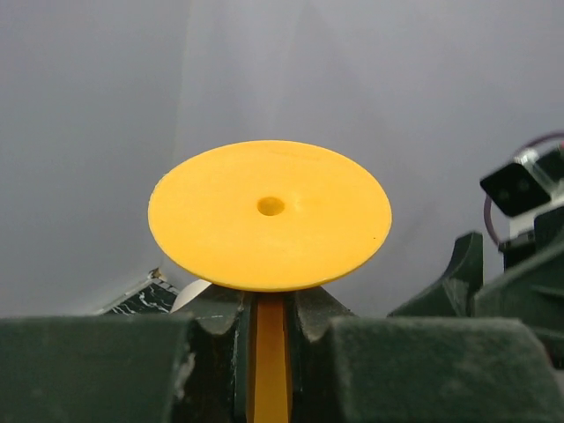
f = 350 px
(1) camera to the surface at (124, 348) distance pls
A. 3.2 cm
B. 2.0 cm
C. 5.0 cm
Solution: A
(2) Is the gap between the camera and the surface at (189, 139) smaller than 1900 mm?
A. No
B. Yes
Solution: B
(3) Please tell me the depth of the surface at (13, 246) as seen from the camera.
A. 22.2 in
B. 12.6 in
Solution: A
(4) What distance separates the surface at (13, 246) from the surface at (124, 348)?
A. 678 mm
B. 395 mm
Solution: A
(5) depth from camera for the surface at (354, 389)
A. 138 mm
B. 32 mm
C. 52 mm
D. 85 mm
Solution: B
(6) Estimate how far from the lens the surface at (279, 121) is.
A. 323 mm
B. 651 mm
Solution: B
